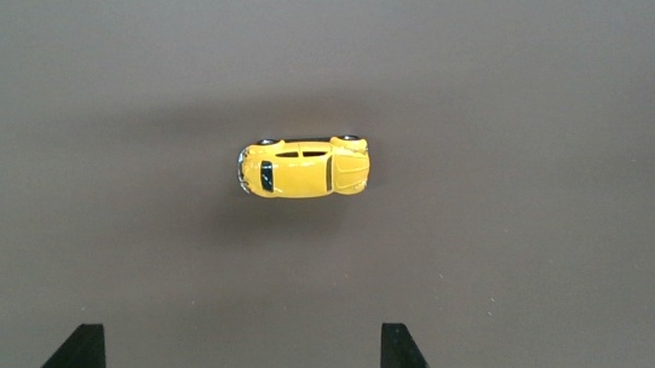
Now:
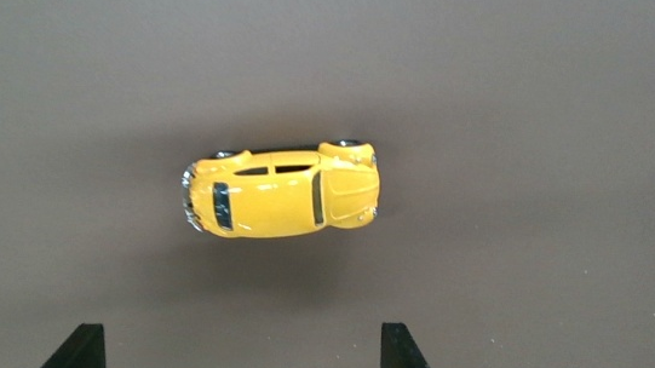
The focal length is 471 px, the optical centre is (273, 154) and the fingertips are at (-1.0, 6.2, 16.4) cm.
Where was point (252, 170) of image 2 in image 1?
[287, 154]
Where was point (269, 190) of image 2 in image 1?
[297, 167]
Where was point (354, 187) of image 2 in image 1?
[352, 167]
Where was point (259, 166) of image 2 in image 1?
[291, 151]
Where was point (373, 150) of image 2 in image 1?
[366, 143]
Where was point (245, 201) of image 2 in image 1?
[281, 174]
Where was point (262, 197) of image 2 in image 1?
[293, 172]
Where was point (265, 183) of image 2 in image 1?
[295, 162]
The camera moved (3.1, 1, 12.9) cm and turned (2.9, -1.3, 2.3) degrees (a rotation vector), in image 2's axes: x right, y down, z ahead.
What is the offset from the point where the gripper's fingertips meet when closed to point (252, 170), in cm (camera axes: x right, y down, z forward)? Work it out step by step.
Same point in image 1: (287, 154)
Lens distortion: small
Without the rotation = (287, 154) rotated by (-2.9, 1.3, -2.3) degrees = (298, 177)
Shift in x = 298 - 252 = 46 px
Pixels from centre = 298 - 273 = 25 px
Depth = (focal length * move right - pixels from centre * move ahead) / shift = (471 * 3.1 - 25 * 12.9) / 46 = (1460.1 - 322.5) / 46 = 1137.6 / 46 = 24.7 cm
Right of the camera = (x - centre x) * depth / focal length = (252 - 273) * 24.7 / 471 = -1.1 cm
Down from the camera = (y - centre y) * depth / focal length = (170 - 154) * 24.7 / 471 = 0.8 cm
From the fingertips = (right, down, depth) - fingertips = (-1.1, 0.8, 24.7) - (-1.0, 6.2, 16.4) = (-0.1, -5.4, 8.3) cm
Would the fingertips close on that exact spot? no
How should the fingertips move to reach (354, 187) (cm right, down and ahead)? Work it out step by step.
Same point in image 1: (352, 167)
Lens distortion: small, but the point shifts too little to triangulate reliably
Estimated depth: about 24.9 cm
Right of the camera = (x - centre x) * depth / focal length = (354 - 273) * 24.9 / 471 = 4.3 cm
Down from the camera = (y - centre y) * depth / focal length = (187 - 154) * 24.9 / 471 = 1.7 cm
From the fingertips = (right, down, depth) - fingertips = (4.3, 1.7, 24.9) - (-1.0, 6.2, 16.4) = (5.3, -4.5, 8.5) cm
Would the fingertips close on that exact spot? no
